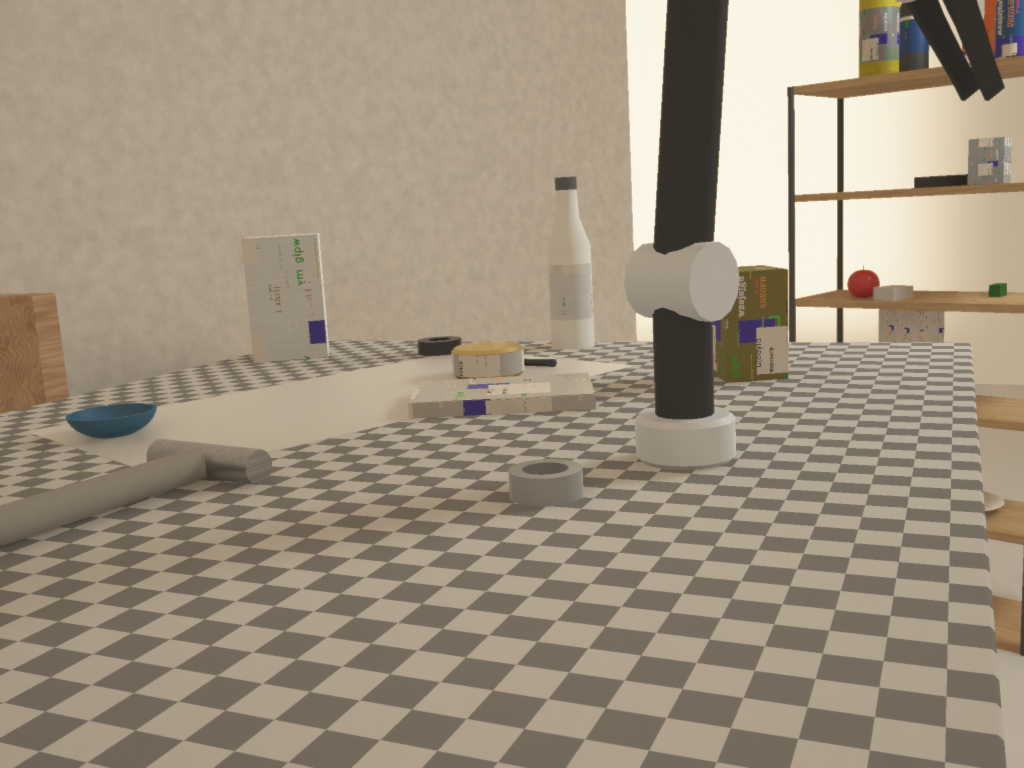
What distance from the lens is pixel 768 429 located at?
0.84m

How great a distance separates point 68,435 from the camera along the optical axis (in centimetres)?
97.1

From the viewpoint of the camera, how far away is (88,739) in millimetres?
389

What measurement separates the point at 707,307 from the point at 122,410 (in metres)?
0.61

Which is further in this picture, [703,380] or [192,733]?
[703,380]

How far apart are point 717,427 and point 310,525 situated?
0.29 m

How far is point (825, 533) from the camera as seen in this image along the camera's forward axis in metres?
0.58

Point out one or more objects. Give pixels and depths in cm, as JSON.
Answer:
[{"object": "box", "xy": [285, 297], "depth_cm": 139.3}, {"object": "bottle", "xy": [569, 273], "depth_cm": 134.7}]

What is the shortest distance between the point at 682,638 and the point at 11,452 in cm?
70.6

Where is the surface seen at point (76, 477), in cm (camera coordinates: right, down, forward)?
(-35.0, 7.5, 80.5)

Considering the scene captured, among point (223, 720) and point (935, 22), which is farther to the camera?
point (935, 22)

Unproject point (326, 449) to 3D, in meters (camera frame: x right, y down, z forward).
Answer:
(-0.158, 0.056, 0.855)

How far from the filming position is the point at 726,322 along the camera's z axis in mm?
1046

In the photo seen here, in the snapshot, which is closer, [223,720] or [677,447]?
[223,720]

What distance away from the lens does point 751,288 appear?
3.420 feet

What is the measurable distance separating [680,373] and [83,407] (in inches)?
28.45

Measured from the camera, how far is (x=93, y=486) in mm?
682

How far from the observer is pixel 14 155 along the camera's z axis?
12.010 ft
